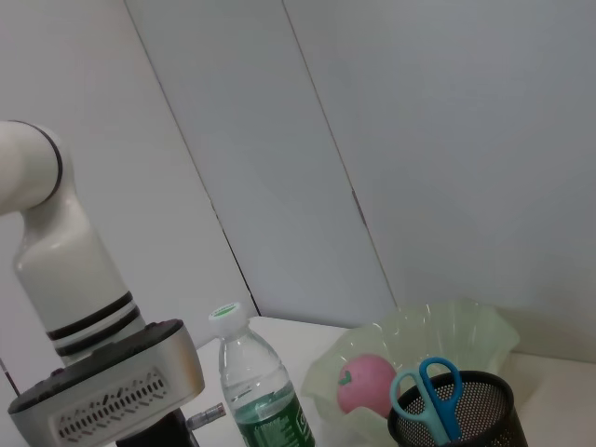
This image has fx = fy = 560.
[INFO] measured distance the blue-handled scissors @ (428, 396) to the point at (56, 76): 0.756 meters
[INFO] the blue-handled scissors @ (428, 396) depth from viewpoint: 0.382 meters
[INFO] which farther the point at (580, 65) or the point at (249, 386): The point at (249, 386)
[INFO] the peach @ (363, 382) camera range: 0.549 meters
[INFO] the peach @ (363, 382) ↔ the point at (328, 24) distance: 0.371 meters
